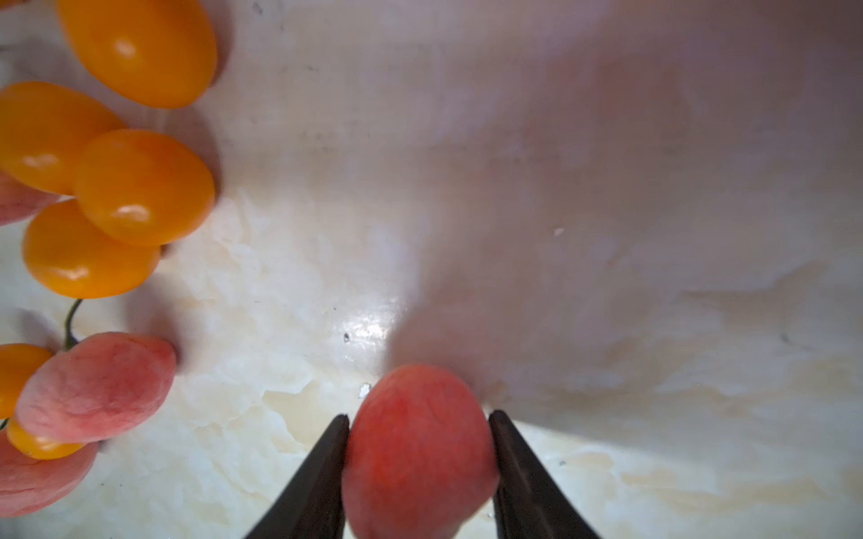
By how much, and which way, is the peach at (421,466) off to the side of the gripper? The lateral move that lines the hand up with the peach at (421,466) is 0.1cm to the right.
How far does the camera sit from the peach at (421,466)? The depth of the peach at (421,466) is 7.2cm.
